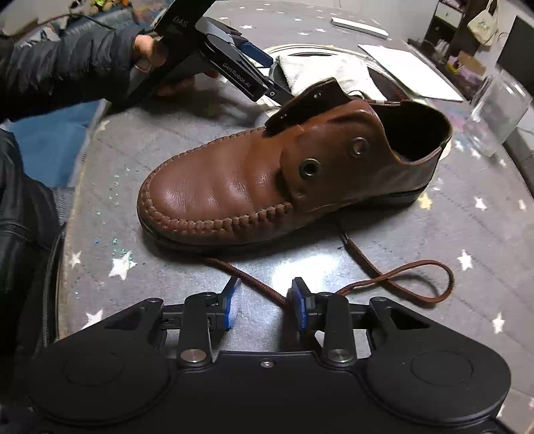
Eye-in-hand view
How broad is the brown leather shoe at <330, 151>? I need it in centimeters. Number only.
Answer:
7.7
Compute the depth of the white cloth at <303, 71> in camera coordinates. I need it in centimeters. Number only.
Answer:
29.4
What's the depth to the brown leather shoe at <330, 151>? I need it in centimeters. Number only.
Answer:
12.7
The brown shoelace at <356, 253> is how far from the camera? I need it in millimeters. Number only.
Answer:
186
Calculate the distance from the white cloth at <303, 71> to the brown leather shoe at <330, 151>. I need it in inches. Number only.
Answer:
9.3
